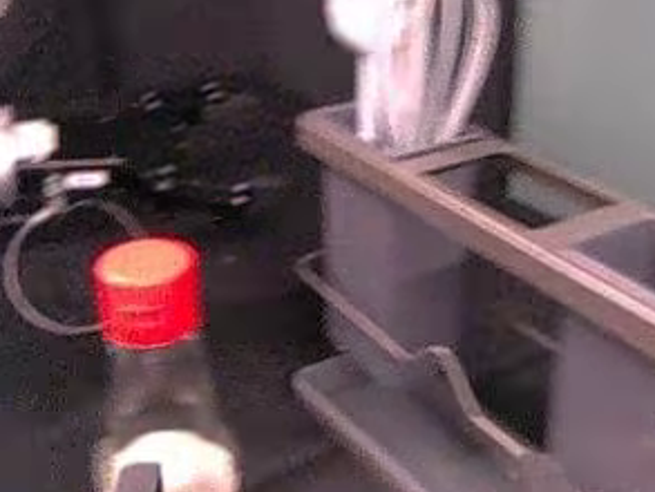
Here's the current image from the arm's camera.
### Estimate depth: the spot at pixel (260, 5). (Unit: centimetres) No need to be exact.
It's roughly 98 centimetres from the lens.

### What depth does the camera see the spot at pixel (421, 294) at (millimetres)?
410 millimetres from the camera.

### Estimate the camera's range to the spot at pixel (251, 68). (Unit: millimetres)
The depth is 1010 millimetres.

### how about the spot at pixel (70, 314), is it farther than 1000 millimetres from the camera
No

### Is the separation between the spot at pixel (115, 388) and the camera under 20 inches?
Yes

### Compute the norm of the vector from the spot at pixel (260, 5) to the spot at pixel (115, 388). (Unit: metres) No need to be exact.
Somewhere around 0.76 metres.

